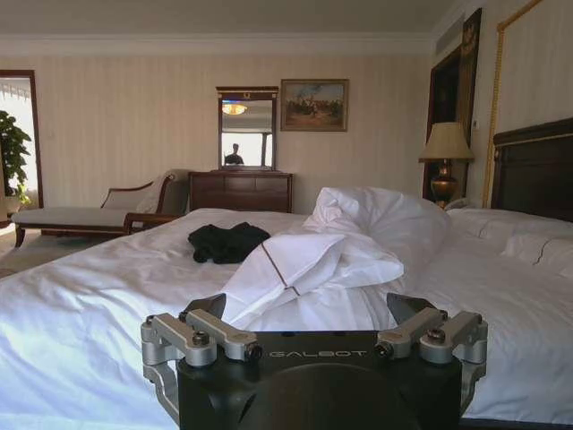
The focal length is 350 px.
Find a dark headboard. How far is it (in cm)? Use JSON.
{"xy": [534, 156], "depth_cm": 204.4}
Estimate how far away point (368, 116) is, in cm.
409.7
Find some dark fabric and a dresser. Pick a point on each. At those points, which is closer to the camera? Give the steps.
Dark fabric: at (224, 245), depth ≈ 116.4 cm
Dresser: at (237, 190), depth ≈ 381.6 cm
Depths: 116.4 < 381.6
Closer to the camera: dark fabric
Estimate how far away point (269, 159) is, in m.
4.20
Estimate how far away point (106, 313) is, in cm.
73.9
